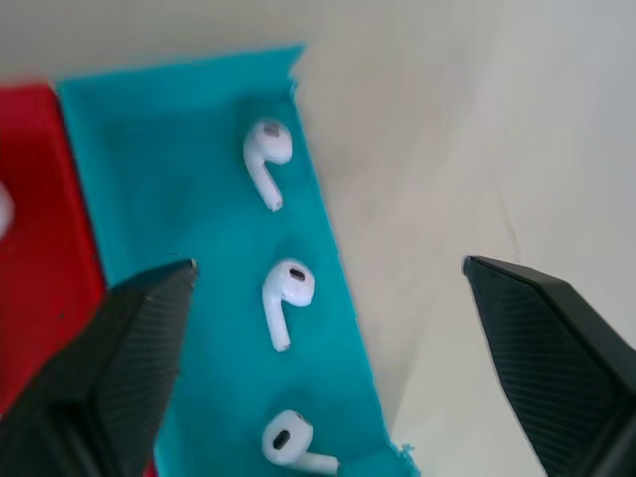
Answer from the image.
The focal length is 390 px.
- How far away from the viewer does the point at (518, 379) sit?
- 7.9 centimetres
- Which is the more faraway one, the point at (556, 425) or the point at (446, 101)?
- the point at (446, 101)
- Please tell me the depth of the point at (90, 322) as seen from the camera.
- 6.6 centimetres
